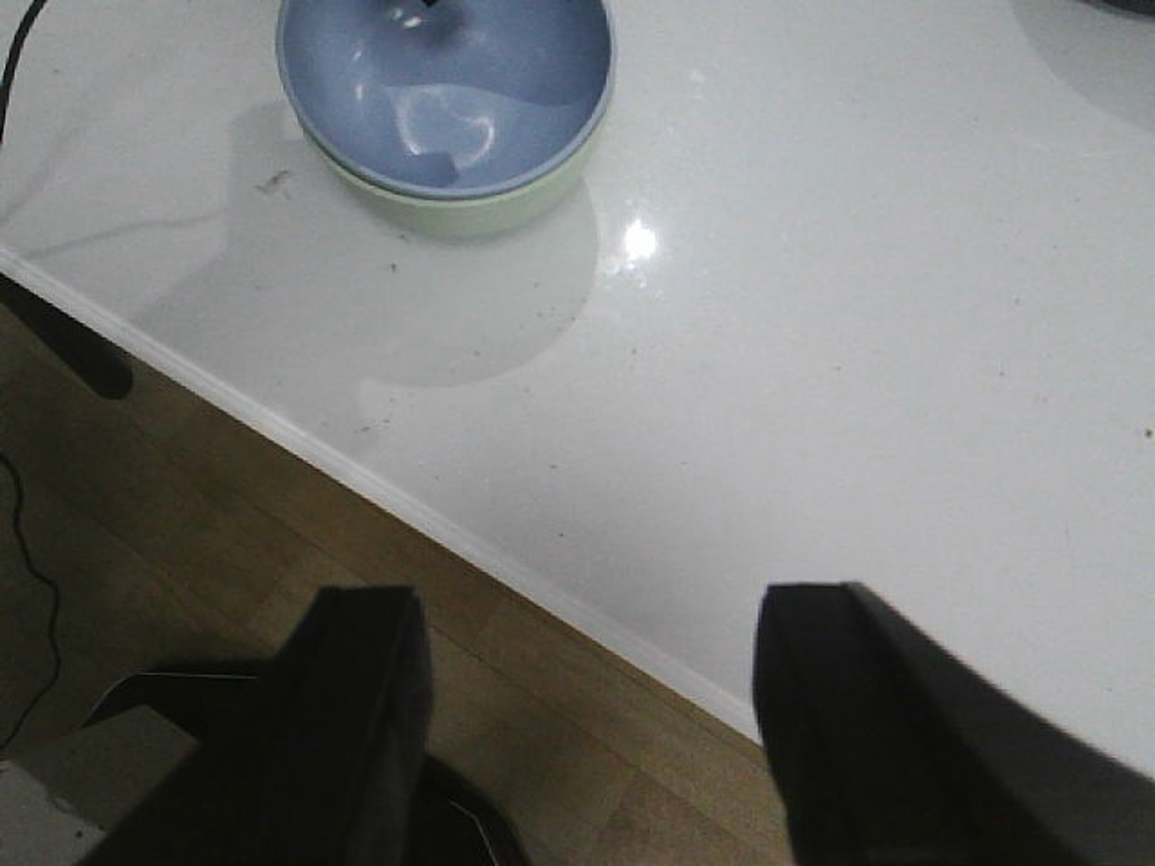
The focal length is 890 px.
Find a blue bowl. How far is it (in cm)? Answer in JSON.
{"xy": [452, 100], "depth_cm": 43.2}
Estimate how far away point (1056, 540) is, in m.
0.360
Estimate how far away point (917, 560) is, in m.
0.356
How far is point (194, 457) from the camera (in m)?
1.205
